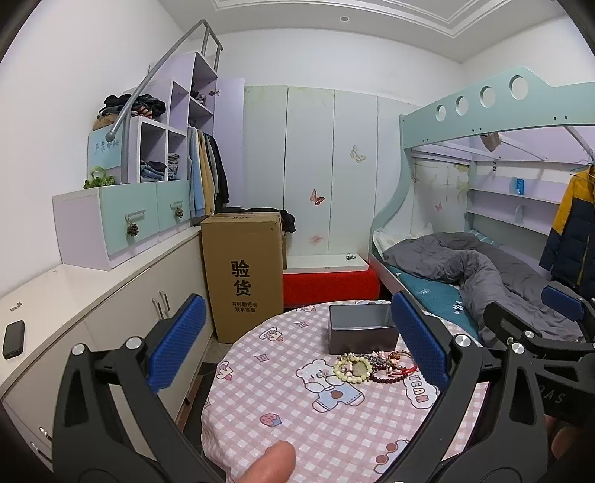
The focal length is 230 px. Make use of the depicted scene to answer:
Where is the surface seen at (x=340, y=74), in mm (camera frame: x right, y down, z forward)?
(365, -1364, 1675)

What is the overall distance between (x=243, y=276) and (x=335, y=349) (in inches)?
36.64

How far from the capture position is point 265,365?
14.82 inches

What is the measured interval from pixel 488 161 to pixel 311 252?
1993 millimetres

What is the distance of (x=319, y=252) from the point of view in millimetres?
1991

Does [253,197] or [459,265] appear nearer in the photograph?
[459,265]

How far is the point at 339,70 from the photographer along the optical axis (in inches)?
65.54

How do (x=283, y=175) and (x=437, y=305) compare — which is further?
(x=283, y=175)

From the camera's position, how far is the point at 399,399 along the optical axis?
27.5 cm

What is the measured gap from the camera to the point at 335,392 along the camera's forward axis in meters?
0.310

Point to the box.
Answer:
(363,329)

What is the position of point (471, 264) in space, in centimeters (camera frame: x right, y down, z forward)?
(99.0, 20.5, 104.1)

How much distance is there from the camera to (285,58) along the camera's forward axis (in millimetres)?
1619

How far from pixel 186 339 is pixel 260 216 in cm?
122.8

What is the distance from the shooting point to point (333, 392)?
310mm

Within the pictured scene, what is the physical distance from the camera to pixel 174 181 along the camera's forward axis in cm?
107.2

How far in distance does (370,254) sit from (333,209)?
1.740 ft

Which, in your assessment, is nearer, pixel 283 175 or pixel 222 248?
pixel 222 248
